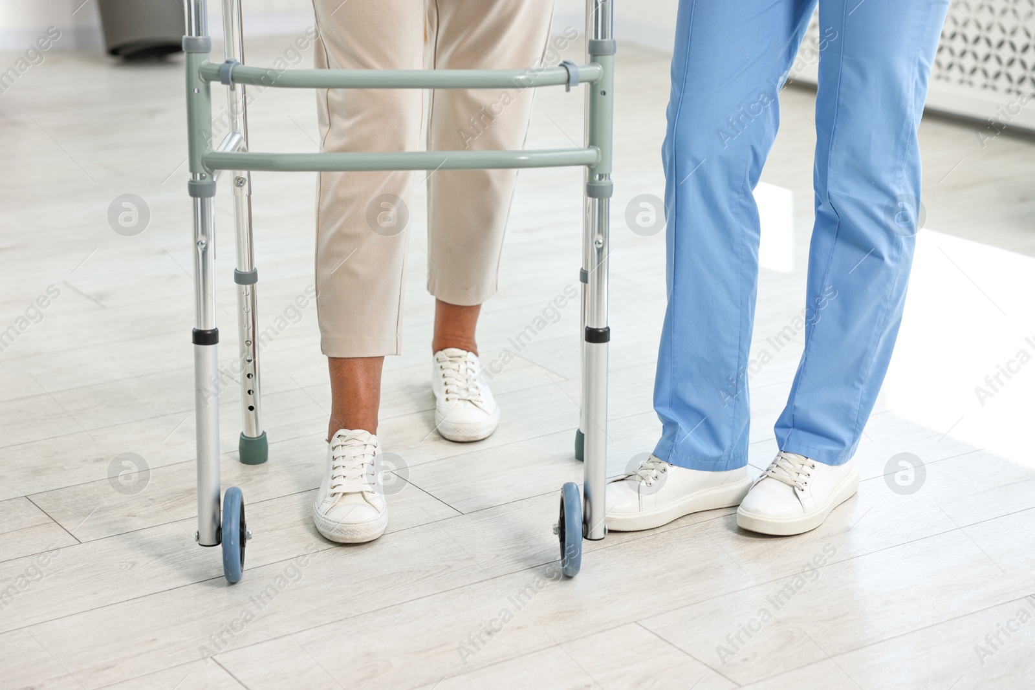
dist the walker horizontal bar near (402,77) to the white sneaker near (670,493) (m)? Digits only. 0.713
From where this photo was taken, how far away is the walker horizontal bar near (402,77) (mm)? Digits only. 2028
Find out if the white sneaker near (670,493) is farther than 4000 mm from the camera no
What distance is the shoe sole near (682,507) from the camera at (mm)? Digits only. 2377
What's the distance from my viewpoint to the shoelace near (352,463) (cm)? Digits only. 235.5
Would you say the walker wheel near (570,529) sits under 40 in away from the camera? no
